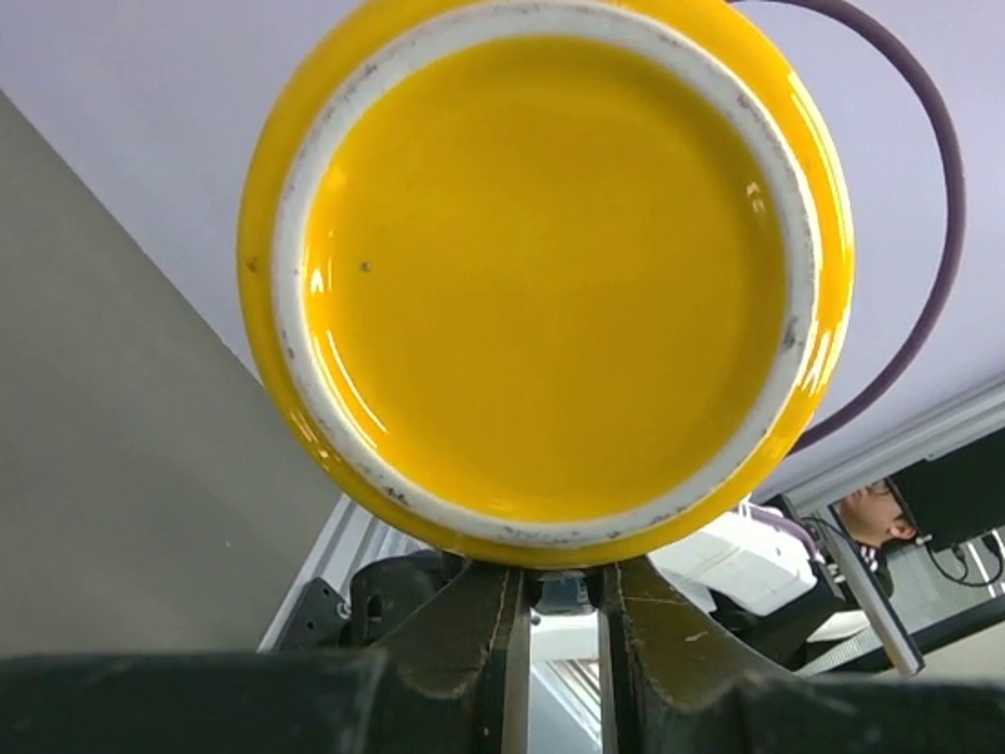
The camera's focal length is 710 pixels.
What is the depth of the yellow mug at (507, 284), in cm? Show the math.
True size: about 7.8 cm
Endpoints: (241, 284), (851, 284)
Apparent size = 851 - 241 = 610 px
Distance from the camera = focal length * true size / apparent size = 710 * 7.8 / 610 = 9.1 cm
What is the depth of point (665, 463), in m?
0.098
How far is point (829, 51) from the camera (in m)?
0.587
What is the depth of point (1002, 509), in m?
0.827
